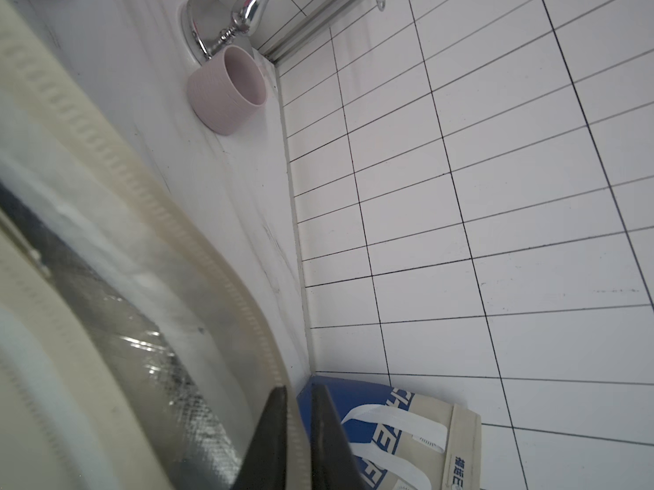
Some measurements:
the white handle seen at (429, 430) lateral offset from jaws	Right by 0.16 meters.
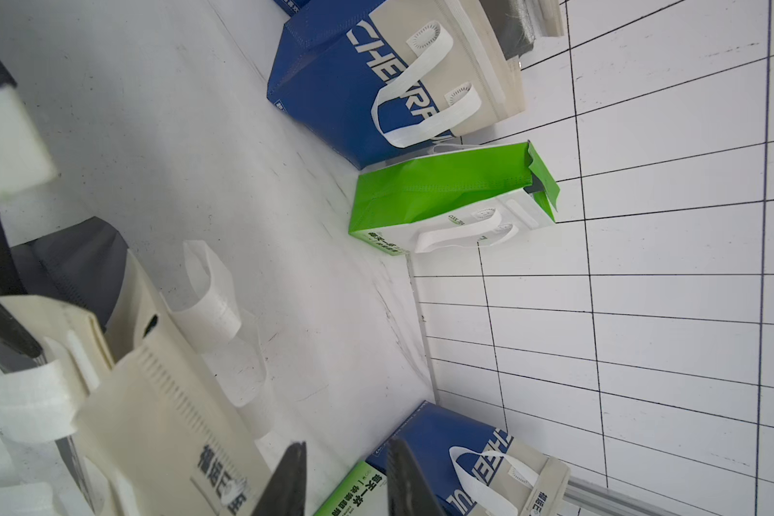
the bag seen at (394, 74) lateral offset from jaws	Right by 0.05 meters.
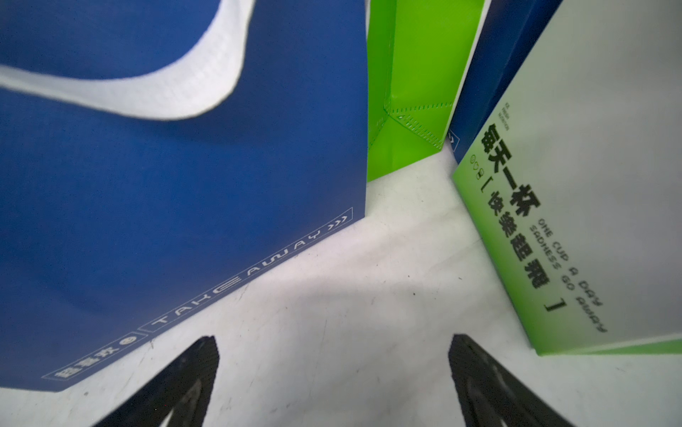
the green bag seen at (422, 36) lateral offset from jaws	Right by 0.05 meters.
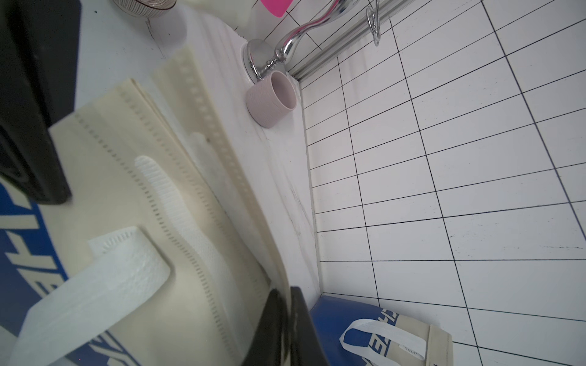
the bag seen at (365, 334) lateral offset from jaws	Right by 0.14 meters.
